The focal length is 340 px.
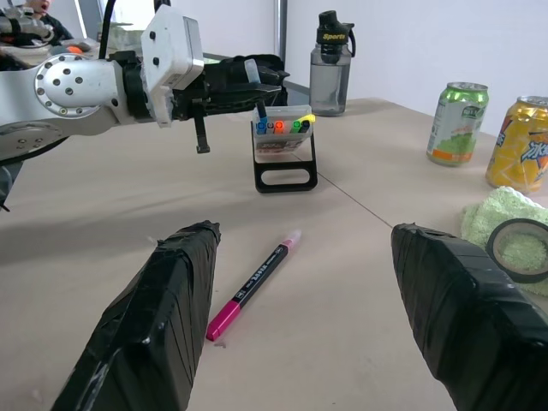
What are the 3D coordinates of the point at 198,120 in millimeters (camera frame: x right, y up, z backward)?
(-62, 74, -292)

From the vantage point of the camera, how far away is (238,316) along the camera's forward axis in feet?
0.82

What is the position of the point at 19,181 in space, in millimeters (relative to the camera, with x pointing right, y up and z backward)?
(-336, 32, -447)

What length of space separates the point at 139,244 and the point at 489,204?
1.095 ft

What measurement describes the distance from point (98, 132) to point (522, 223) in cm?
35.9

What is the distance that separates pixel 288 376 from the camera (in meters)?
0.21

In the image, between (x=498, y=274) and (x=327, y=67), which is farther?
(x=327, y=67)

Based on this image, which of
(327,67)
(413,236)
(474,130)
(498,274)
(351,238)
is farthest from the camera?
(327,67)

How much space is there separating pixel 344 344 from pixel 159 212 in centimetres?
24.4

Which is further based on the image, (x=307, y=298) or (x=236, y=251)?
(x=236, y=251)

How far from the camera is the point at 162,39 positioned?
233mm

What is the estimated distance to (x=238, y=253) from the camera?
31.2 centimetres

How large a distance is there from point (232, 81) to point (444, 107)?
313 millimetres

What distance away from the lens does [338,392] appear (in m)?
0.20

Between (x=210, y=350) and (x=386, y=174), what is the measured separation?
33.4 cm

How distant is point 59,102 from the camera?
0.27 m

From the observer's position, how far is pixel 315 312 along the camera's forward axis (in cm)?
25.1

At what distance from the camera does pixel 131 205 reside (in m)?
0.39

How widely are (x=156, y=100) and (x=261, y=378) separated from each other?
8.32 inches

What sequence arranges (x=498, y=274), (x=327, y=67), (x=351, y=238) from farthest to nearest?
(x=327, y=67)
(x=351, y=238)
(x=498, y=274)

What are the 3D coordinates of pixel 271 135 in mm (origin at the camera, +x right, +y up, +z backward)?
(1, 82, -395)

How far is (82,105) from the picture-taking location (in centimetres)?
27.2
